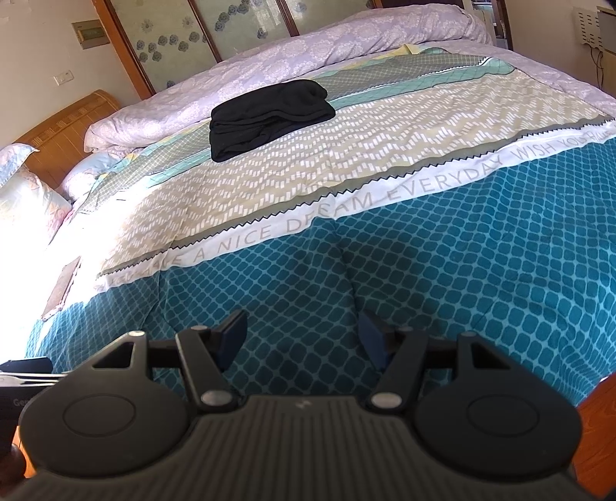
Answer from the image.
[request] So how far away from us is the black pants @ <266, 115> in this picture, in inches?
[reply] 17.4in, roughly.
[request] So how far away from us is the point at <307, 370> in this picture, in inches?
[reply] 5.8in, roughly.
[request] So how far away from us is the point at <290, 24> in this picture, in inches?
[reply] 65.6in, roughly.
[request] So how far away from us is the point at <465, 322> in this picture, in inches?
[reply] 5.3in, roughly.
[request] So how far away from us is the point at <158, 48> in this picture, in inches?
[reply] 68.0in, roughly.
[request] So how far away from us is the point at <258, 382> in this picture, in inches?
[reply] 6.0in, roughly.
